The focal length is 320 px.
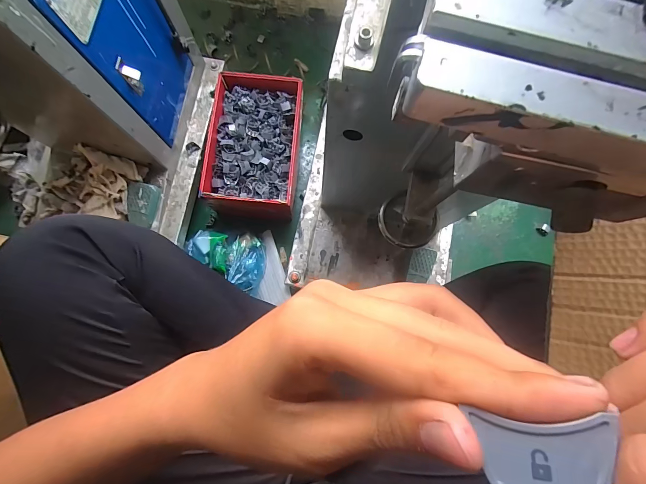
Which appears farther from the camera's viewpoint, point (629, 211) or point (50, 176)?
point (50, 176)

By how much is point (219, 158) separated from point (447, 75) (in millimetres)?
851

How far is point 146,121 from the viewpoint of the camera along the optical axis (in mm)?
721

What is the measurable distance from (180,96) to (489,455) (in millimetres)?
1019

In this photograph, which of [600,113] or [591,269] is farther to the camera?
[591,269]

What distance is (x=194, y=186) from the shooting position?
0.899 m

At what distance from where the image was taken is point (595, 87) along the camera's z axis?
0.372 feet

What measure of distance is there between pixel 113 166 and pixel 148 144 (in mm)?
128

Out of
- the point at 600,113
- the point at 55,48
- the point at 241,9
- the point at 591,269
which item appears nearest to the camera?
the point at 600,113

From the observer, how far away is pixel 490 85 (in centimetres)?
11.3

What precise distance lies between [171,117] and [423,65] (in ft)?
2.960

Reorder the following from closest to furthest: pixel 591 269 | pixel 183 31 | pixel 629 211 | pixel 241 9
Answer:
pixel 629 211 < pixel 591 269 < pixel 183 31 < pixel 241 9

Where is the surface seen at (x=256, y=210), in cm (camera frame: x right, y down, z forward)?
(-20.2, -9.6, 97.2)

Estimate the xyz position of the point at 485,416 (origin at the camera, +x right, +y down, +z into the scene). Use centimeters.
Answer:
(4.6, 5.0, 9.2)

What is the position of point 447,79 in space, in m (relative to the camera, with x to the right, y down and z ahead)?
(0.043, -0.057, 0.112)

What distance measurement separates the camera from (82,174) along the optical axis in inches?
31.66

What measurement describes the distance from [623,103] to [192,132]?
38.69 inches

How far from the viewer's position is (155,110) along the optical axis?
0.747m

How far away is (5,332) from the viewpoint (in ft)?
0.841

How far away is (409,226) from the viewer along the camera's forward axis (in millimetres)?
505

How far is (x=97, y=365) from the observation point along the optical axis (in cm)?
25.4

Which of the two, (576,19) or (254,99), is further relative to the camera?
(254,99)

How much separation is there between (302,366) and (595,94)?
0.457ft
